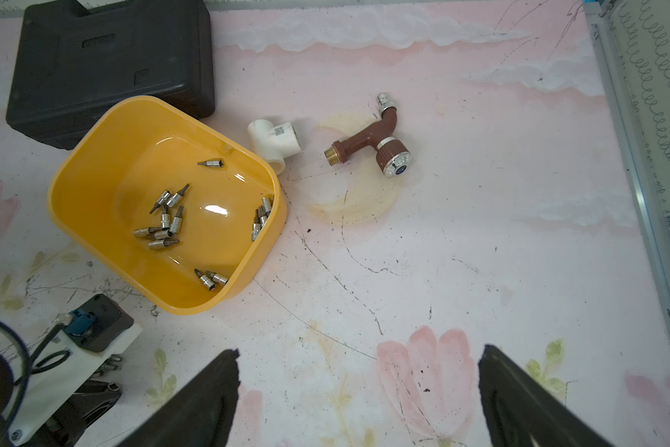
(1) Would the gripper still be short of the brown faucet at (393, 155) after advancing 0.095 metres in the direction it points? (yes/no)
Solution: yes
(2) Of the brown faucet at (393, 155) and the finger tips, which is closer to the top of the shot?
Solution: The brown faucet at (393, 155) is closer to the top edge than the finger tips.
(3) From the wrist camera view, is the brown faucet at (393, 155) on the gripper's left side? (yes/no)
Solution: no
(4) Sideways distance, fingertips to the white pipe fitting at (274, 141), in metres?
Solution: Close to 0.102 metres to the left.
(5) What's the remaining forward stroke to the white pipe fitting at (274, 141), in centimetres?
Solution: 25.2 centimetres forward.
